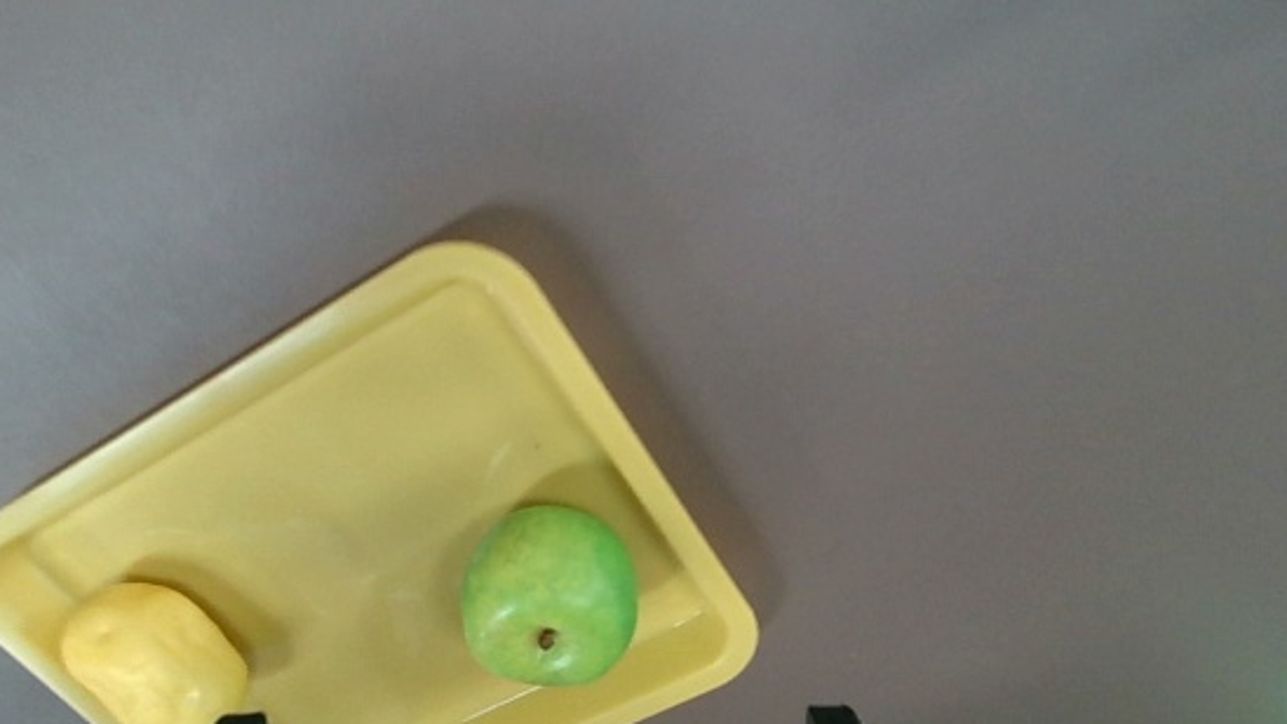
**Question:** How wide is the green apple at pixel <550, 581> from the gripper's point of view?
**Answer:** 3.1in

